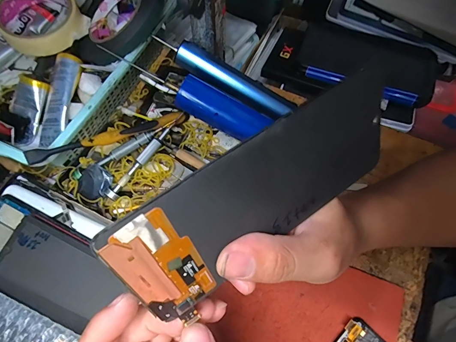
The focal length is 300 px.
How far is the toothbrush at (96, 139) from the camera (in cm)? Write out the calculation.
Edges: (26, 159), (188, 117)
Actual size across the line of sight: about 17.1 cm
Size in pixels = sqrt((188 - 26)^2 + (159 - 117)^2) = 167 px
Distance from the camera = focal length * actual size / size in pixels = 300 * 17.1 / 167 = 30.7 cm
